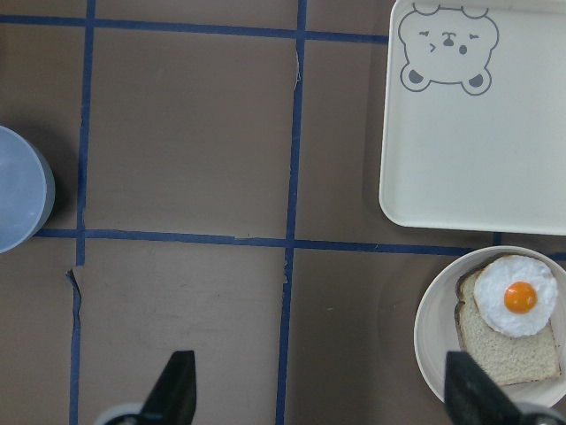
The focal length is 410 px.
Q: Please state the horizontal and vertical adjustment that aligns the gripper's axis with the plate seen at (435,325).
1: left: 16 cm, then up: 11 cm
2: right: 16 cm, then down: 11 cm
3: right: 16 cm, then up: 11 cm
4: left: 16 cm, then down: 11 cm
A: 2
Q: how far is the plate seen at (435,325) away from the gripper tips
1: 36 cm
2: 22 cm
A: 1
